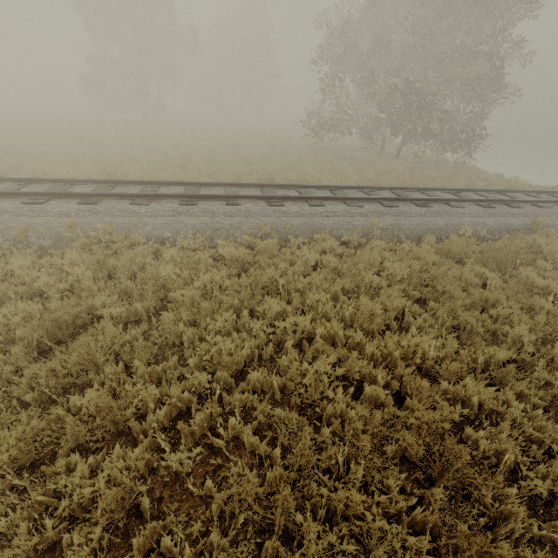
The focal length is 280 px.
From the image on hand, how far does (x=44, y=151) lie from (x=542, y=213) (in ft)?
78.2

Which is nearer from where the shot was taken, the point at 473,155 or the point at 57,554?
the point at 57,554

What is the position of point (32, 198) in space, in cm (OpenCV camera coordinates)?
(-705, -231, 798)

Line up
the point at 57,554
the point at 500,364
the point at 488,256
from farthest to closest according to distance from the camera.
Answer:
the point at 488,256 → the point at 500,364 → the point at 57,554

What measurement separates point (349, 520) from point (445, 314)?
3.77 metres

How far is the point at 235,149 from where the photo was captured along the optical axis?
19.5 m

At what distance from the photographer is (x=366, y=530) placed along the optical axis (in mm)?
2824

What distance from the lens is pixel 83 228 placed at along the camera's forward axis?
707cm

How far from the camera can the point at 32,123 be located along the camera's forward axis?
22.4 metres

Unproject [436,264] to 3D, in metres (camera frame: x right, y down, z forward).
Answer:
(4.10, -0.38, 7.28)

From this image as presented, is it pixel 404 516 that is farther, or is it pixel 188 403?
pixel 188 403

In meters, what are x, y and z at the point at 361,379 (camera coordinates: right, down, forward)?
(1.29, 1.58, 4.38)

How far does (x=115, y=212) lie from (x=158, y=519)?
7.49 metres

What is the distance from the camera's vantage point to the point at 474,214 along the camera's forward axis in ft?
33.6

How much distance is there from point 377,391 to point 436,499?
123 centimetres

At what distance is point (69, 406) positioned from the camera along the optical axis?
3.54 m

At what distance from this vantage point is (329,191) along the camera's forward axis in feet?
36.7

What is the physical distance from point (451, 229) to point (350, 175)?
25.2 ft

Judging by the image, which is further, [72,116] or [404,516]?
[72,116]

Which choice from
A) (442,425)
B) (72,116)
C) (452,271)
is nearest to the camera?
(442,425)

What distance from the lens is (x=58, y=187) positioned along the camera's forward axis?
8.97m
